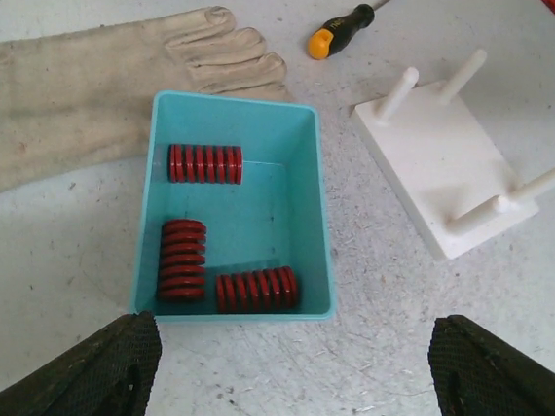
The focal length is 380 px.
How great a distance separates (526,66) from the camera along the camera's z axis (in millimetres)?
438

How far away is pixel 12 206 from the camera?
0.271 metres

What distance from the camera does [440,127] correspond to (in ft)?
1.164

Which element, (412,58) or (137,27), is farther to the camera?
(412,58)

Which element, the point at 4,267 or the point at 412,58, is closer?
the point at 4,267

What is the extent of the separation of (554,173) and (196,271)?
28.4cm

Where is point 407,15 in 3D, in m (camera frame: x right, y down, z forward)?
(0.153, -0.227, 0.433)

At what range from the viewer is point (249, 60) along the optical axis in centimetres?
34.4

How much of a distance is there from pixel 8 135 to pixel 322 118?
246mm

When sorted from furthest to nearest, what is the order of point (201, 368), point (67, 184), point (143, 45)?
1. point (143, 45)
2. point (67, 184)
3. point (201, 368)

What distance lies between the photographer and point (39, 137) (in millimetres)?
276

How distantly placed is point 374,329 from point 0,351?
0.244 meters

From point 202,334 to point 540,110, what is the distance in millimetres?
431

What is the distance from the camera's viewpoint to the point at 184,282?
0.239 metres

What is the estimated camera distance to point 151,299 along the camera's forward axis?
229 millimetres

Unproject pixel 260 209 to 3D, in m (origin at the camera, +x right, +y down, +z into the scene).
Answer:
(-0.013, 0.001, 0.300)

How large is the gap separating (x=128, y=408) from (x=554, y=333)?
0.352 meters

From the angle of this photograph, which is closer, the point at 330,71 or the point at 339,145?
the point at 339,145

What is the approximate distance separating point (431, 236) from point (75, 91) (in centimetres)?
30.4

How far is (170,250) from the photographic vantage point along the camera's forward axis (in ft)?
0.810

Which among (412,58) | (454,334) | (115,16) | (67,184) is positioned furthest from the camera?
(412,58)

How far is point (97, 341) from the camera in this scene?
0.244ft

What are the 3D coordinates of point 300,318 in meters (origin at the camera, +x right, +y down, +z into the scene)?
(0.013, 0.060, 0.207)
